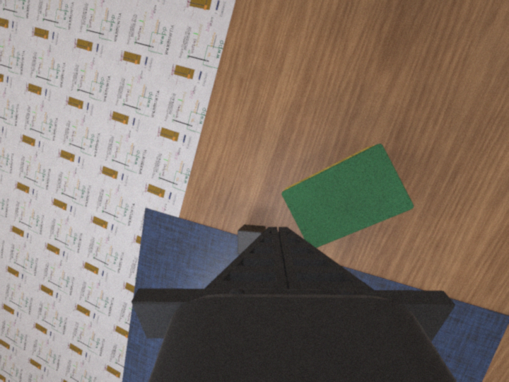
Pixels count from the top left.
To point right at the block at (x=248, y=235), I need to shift 2.1 cm to the left and 8.7 cm down.
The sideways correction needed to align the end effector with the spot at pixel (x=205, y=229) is 8.1 cm to the left.
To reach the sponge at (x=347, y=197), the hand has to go right.
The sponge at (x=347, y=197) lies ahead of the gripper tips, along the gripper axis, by 8.9 cm.
